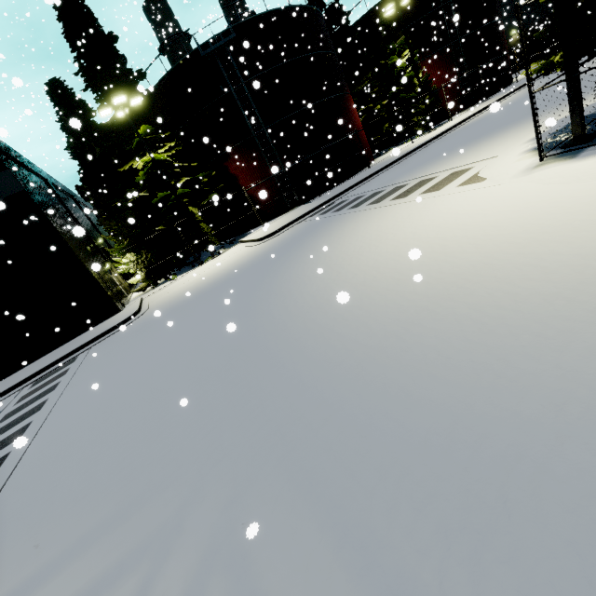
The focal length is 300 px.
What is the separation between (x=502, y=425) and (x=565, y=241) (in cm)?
318

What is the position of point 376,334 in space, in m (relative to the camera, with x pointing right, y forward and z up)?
(1.11, 4.21, -0.52)

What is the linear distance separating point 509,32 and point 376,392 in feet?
236

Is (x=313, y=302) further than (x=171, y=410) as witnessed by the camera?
Yes

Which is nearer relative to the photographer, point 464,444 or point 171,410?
point 464,444

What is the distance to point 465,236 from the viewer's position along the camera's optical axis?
18.6 feet

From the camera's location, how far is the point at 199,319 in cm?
915

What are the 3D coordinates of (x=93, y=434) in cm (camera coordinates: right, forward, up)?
(-389, 568, -260)

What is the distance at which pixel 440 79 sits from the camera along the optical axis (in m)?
29.7

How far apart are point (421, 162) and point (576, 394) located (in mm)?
15939

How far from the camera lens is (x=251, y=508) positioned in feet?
9.07

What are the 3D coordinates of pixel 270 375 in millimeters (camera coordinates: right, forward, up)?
(-421, 4570, -1193)

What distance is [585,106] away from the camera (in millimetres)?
9586

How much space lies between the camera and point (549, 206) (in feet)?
16.9

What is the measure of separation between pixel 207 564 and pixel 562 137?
37.1ft

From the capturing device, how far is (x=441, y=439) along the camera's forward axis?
251 centimetres

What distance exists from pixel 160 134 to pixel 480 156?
61.5ft

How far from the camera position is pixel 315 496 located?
102 inches

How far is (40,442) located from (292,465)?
680cm

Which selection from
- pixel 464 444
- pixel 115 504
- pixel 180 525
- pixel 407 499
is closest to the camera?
pixel 407 499

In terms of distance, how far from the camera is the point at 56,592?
2.96 metres

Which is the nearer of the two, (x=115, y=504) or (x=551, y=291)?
(x=551, y=291)

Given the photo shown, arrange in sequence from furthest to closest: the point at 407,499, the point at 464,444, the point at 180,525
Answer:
1. the point at 180,525
2. the point at 464,444
3. the point at 407,499
